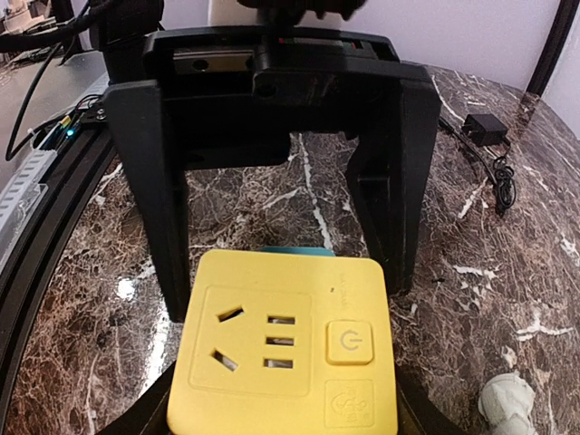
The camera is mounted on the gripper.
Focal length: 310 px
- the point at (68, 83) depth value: 394 mm
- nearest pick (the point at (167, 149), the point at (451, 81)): the point at (167, 149)
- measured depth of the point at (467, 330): 173 mm
